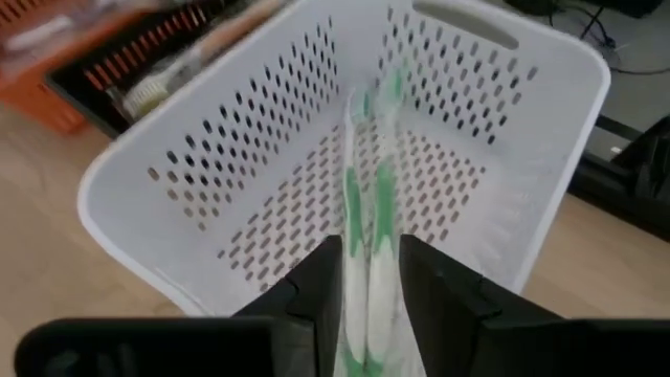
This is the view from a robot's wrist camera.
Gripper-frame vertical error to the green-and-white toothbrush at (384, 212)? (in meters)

0.031 down

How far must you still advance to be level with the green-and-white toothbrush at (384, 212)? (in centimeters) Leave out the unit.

9.7

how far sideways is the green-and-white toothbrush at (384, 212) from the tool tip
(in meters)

0.019 right

